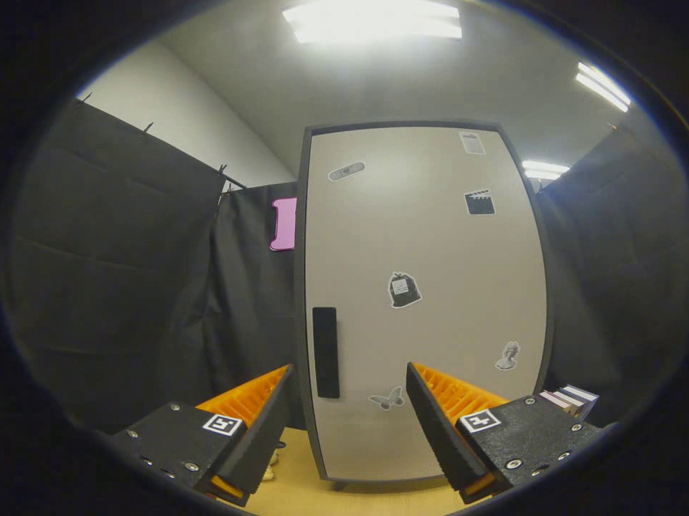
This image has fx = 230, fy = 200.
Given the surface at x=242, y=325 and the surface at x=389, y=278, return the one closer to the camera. the surface at x=389, y=278
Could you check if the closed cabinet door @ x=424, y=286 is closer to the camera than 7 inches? no
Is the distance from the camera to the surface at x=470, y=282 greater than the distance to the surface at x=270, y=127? no
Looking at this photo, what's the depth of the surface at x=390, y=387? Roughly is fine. about 10 inches
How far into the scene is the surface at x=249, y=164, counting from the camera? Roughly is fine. about 67 inches
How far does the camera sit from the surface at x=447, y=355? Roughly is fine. about 10 inches
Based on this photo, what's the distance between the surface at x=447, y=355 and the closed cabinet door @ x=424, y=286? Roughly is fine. about 4 inches
